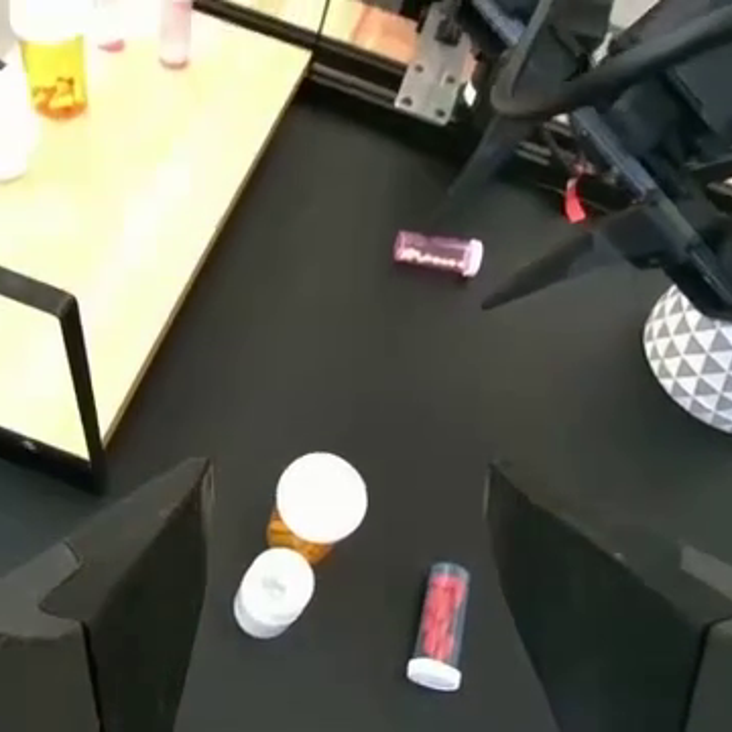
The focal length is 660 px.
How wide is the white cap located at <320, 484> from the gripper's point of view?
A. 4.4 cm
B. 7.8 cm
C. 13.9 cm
A
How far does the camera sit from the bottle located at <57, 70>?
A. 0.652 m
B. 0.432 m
B
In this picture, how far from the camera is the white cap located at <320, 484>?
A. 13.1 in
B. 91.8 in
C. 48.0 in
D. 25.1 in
A
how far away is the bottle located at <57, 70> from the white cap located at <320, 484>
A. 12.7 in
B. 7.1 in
A
